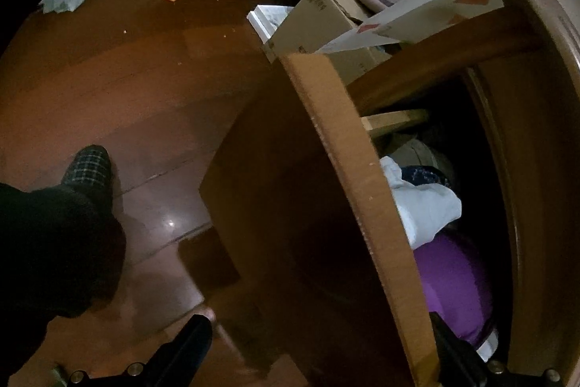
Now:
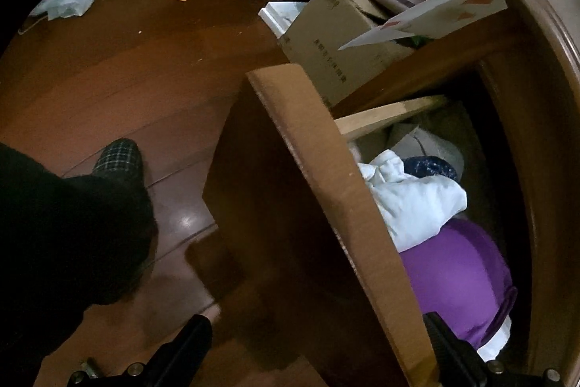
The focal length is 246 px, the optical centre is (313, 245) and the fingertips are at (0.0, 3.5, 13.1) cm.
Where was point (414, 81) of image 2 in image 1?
[390, 90]
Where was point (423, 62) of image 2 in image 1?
[401, 68]
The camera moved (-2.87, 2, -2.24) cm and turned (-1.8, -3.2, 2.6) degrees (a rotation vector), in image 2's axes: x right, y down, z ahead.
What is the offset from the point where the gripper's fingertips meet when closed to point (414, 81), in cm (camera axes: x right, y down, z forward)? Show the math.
Match in image 1: (390, 90)
Lens distortion: too large to triangulate
Estimated depth ≈ 17.5 cm
Right of the camera ≈ 9.3 cm
Down from the camera ≈ -15.2 cm
From the fingertips = (right, down, depth) − fingertips = (9.3, -15.2, 17.5) − (0.0, 3.5, 13.1) = (9.3, -18.7, 4.4) cm
Between the fingers? no
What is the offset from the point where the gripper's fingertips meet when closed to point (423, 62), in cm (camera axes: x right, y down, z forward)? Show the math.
Match in image 1: (401, 68)
Lens distortion: too large to triangulate
Estimated depth ≈ 15.5 cm
Right of the camera ≈ 9.7 cm
Down from the camera ≈ -16.1 cm
From the fingertips = (right, down, depth) − fingertips = (9.7, -16.1, 15.5) − (0.0, 3.5, 13.1) = (9.7, -19.6, 2.4) cm
Between the fingers? no
